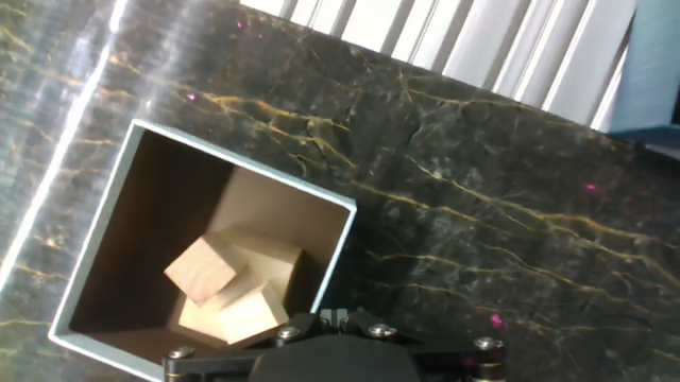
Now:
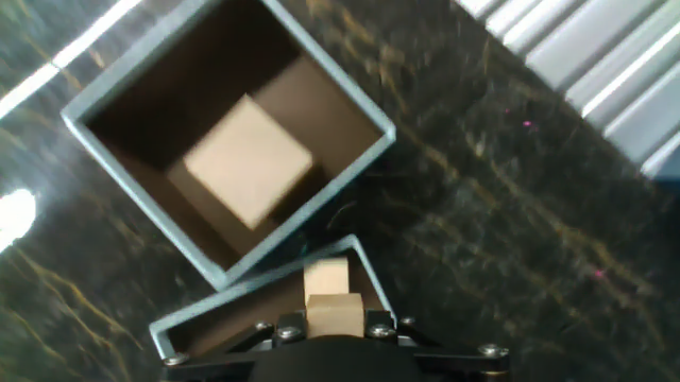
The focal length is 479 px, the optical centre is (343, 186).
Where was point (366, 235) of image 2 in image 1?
[371, 299]
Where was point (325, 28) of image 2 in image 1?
[247, 122]
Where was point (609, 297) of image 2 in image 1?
[613, 259]
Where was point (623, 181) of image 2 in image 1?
[581, 148]
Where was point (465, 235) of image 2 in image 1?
[460, 258]
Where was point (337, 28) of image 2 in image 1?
[258, 119]
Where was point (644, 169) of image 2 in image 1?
[595, 126]
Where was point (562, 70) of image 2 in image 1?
[483, 66]
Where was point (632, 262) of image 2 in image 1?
[621, 218]
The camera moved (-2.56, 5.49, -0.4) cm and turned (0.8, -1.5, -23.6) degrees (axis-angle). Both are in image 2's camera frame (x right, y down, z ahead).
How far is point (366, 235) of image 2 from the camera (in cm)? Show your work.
In image 1: (371, 299)
Lens distortion: small
Corrected for the turn = (371, 299) rotated by (-0.8, 1.5, 23.6) degrees = (334, 310)
Parallax in y = 310 − 235 = 75 px
Pixels from centre = 310 − 186 = 124 px
Depth = (focal length × move down − pixels from centre × move ahead) ÷ parallax = (479 × 5.49 − 124 × (-0.4)) ÷ 75 = (2629.71 − (-49.6)) ÷ 75 = 2679.31 ÷ 75 = 35.7 cm
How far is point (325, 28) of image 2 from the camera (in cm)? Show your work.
In image 1: (247, 122)
Lens distortion: small
Corrected for the turn = (247, 122) rotated by (-0.8, 1.5, 23.6) degrees = (292, 99)
Parallax in y = 99 − 28 = 71 px
Pixels from centre = 99 − 186 = -87 px
Depth = (focal length × move down − pixels from centre × move ahead) ÷ parallax = (479 × 5.49 − (-87) × (-0.4)) ÷ 71 = (2629.71 − 34.8) ÷ 71 = 2594.91 ÷ 71 = 36.5 cm
